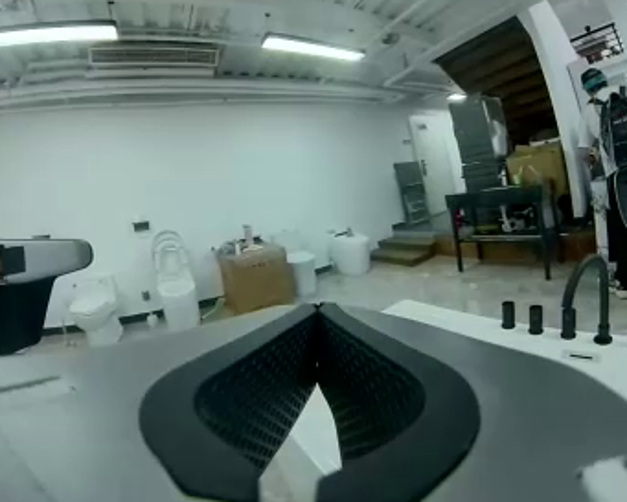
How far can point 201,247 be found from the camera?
3.15m

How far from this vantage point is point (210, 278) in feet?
10.60

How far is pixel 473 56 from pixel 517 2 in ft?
3.92

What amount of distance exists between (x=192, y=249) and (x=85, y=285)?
1.18m

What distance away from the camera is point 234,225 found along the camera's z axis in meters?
3.30

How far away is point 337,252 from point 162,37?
307.0 cm

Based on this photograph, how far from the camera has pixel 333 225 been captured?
12.855 ft

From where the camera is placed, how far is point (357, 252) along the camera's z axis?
3.50 meters

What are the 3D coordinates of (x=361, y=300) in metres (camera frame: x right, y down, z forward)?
(0.468, 0.500, 2.818)

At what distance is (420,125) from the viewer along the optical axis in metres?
4.67

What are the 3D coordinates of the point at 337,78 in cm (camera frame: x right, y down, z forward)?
(34.5, -248.4, 350.4)

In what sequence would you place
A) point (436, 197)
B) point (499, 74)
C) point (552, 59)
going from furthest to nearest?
point (436, 197) → point (499, 74) → point (552, 59)

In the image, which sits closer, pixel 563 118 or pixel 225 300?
pixel 563 118

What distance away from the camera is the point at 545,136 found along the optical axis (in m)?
2.60

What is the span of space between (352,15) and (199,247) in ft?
9.74

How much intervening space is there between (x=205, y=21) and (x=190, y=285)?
251.2 centimetres

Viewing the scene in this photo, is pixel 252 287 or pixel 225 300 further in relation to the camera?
pixel 225 300

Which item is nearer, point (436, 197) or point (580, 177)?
point (580, 177)

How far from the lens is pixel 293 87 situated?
2.99 metres

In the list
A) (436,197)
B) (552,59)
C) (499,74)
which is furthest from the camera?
(436,197)

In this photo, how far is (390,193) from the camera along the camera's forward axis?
14.328 feet

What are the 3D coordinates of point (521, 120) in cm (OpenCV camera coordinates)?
(323.2, -182.2, 332.7)

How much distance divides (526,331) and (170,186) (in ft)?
10.74
